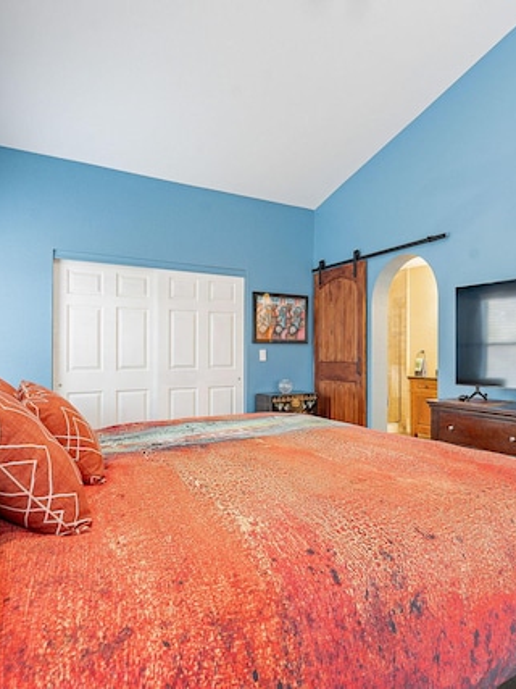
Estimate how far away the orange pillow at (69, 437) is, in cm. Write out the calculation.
Opposite edges: (24, 380), (102, 482)
Physical size: about 42.0 cm
Size in pixels = sqrt((102 - 24)^2 + (482 - 380)^2) = 128 px
Focal length: about 470 px
Distance from the camera = focal length * physical size / size in pixels = 470 * 42.0 / 128 = 154.2 cm
